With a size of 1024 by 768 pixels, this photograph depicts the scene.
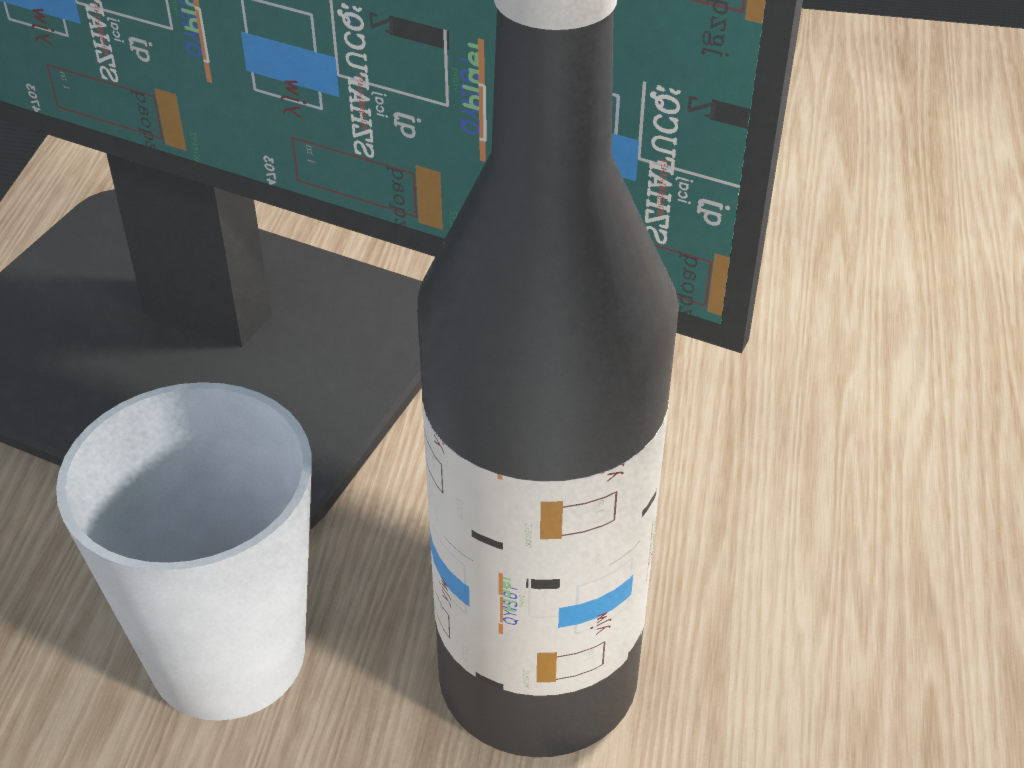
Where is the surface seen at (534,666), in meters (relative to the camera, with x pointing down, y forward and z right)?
(0.094, 0.483, 0.008)

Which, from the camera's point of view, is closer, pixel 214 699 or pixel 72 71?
pixel 214 699

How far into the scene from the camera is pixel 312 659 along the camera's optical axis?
0.553m

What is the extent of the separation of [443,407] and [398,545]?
18.7 cm

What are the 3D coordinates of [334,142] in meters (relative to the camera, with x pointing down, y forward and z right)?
(-0.090, 0.537, -0.066)

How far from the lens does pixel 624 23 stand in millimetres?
447

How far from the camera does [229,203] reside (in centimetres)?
61.5

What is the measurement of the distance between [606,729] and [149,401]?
20.2 cm

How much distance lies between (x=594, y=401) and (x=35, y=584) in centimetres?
29.0

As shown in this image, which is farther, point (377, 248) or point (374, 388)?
point (377, 248)

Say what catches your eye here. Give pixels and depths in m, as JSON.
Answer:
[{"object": "cup", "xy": [189, 507], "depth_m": 0.540}]

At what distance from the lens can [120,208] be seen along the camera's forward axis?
0.637m

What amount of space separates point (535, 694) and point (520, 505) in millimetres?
98

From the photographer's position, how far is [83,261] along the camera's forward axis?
0.707 metres

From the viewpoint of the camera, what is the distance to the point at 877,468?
624 millimetres

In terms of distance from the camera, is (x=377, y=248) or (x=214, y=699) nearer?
(x=214, y=699)

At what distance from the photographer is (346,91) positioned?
51.8cm

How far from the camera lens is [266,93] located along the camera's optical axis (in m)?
0.536
